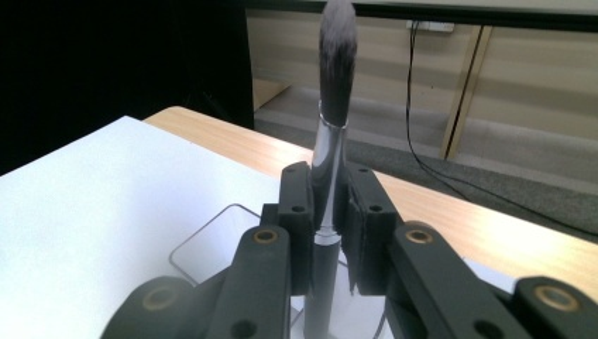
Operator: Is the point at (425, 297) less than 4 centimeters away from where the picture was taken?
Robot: no
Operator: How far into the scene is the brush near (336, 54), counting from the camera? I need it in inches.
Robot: approx. 2.7 inches
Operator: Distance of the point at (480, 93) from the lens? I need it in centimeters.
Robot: approx. 122.3 centimeters
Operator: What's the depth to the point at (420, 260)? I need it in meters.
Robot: approx. 0.060 meters
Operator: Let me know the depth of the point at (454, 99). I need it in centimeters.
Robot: approx. 128.3 centimeters
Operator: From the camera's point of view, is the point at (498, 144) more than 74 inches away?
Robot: no
